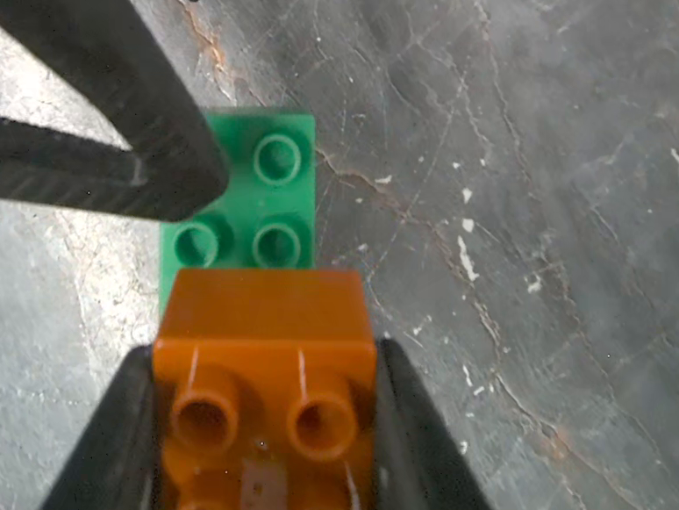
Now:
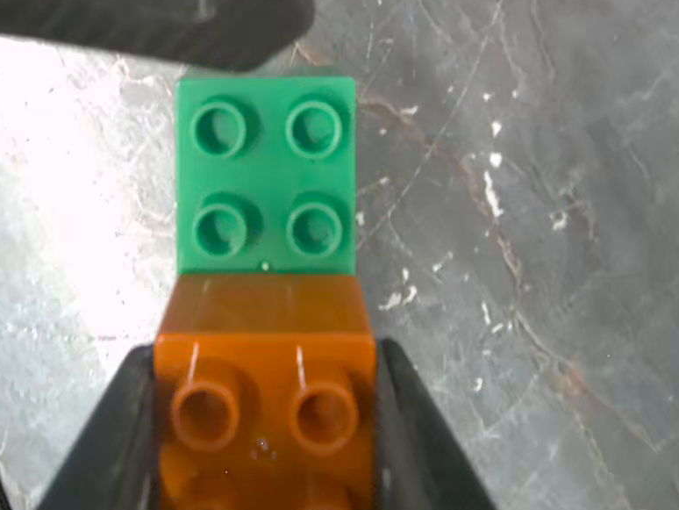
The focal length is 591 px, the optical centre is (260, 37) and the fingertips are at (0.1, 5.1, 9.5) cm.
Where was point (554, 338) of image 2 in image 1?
[536, 400]
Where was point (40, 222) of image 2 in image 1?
[46, 291]
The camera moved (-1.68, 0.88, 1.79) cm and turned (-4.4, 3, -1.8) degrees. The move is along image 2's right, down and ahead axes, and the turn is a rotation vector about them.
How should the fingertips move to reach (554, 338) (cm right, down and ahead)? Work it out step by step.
In image 1: (536, 400)
Lens distortion: small
Without the rotation = (536, 400) rotated by (4.4, -3, 1.8) degrees = (478, 341)
Disparity in x = 478 - 554 = -76 px
Pixels from centre = 478 - 260 = 218 px
Depth = (focal length * move right - pixels from centre * move ahead) / disparity = (591 * (-1.68) - 218 * 1.79) / (-76) = (-992.88 - 390.22) / (-76) = -1383.1 / (-76) = 18.2 cm
Right of the camera: about 9.1 cm
Down from the camera: about 8.7 cm
Offset = (right, down, depth) - fingertips = (9.1, 8.7, 18.2) - (0.1, 5.1, 9.5) = (9.0, 3.6, 8.7) cm
Between the fingers? no
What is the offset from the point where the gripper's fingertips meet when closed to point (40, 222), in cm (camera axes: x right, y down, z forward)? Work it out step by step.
In image 1: (46, 291)
Lens distortion: small
Without the rotation = (46, 291) rotated by (4.4, -3, 1.8) degrees = (10, 236)
Disparity in x = 10 - 40 = -30 px
Pixels from centre = 10 - 260 = -250 px
Depth = (focal length * move right - pixels from centre * move ahead) / disparity = (591 * (-1.68) - (-250) * 1.79) / (-30) = (-992.88 - (-447.5)) / (-30) = -545.38 / (-30) = 18.2 cm
Right of the camera: about -6.8 cm
Down from the camera: about 5.3 cm
Offset = (right, down, depth) - fingertips = (-6.8, 5.3, 18.2) - (0.1, 5.1, 9.5) = (-6.9, 0.2, 8.7) cm
Between the fingers? no
